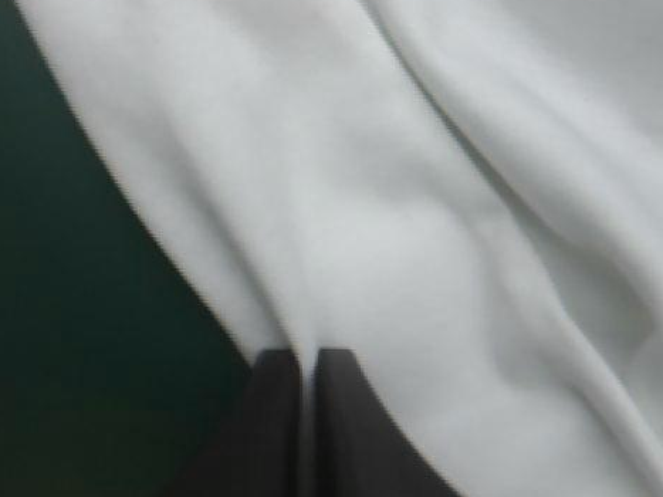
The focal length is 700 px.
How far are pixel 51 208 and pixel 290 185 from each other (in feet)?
0.133

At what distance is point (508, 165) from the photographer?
11.8cm

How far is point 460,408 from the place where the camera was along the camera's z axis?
0.124m

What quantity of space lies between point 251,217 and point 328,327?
0.023 meters

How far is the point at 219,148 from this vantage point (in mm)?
116

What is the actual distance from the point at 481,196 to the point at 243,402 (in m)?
0.054

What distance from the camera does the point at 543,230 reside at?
4.84 inches

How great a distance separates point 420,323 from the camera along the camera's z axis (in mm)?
121

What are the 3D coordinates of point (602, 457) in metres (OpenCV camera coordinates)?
(0.047, 0.036, 0.126)

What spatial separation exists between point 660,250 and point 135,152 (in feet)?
0.289

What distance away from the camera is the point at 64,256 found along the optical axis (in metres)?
0.119

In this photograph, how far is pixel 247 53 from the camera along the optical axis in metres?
0.118

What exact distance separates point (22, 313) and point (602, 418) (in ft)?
0.333

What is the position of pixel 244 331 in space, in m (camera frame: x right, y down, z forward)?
(-0.015, 0.014, 0.120)

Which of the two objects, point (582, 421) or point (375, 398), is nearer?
point (375, 398)

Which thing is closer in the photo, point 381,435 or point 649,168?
point 381,435

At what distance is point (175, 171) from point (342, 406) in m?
0.049

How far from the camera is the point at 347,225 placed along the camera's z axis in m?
0.121

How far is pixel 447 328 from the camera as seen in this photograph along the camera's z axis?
122 mm

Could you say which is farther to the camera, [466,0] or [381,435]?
[466,0]

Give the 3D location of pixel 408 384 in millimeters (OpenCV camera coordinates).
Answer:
(13, 23, 122)
